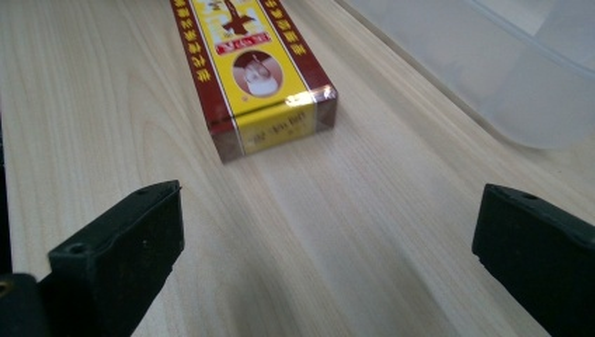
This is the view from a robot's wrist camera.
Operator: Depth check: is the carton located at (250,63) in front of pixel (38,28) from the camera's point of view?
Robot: yes
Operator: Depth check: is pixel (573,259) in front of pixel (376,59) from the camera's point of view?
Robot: yes
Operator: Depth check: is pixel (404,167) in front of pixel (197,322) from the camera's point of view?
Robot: no
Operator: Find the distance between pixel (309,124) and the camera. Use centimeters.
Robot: 14.4
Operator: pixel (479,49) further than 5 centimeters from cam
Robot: yes
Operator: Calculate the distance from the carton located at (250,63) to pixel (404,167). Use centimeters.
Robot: 8.7
